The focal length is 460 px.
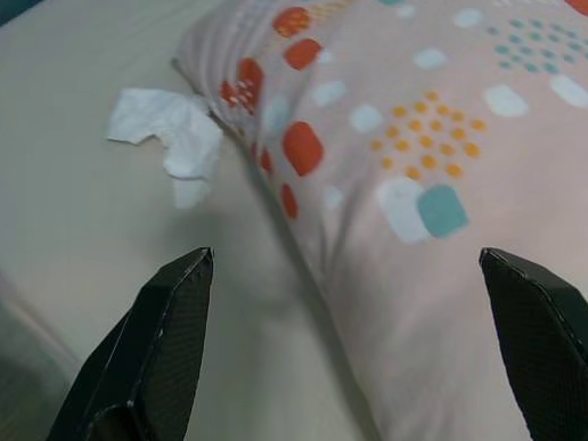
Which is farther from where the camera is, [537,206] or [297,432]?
[297,432]

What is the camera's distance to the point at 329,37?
1.016 feet

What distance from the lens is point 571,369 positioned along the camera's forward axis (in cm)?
7.4

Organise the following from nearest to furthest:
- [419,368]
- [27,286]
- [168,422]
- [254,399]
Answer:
[168,422] → [419,368] → [254,399] → [27,286]

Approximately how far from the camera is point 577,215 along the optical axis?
0.206 meters

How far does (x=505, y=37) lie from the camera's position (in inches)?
10.80

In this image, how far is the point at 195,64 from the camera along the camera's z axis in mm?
435

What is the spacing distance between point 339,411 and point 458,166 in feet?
0.587

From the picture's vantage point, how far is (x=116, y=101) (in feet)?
1.532

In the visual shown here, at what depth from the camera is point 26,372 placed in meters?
0.842

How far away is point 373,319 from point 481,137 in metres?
0.109

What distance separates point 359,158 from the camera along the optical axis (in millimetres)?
250

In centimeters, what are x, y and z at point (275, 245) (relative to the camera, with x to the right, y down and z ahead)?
(-1.6, 2.0, 36.8)

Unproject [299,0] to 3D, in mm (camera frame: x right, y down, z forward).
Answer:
(3, -171, 351)

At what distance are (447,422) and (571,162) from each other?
0.136 m

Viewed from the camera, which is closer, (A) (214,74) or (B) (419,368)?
(B) (419,368)

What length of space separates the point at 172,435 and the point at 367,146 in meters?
0.198

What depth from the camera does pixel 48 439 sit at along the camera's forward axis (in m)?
0.063

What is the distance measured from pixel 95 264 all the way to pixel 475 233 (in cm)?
29.9

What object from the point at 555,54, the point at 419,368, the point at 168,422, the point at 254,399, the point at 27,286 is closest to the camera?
the point at 168,422

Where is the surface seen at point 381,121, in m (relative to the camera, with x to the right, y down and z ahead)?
(0.048, -0.056, 0.256)

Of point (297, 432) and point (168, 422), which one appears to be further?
point (297, 432)

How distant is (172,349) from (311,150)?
0.201 m
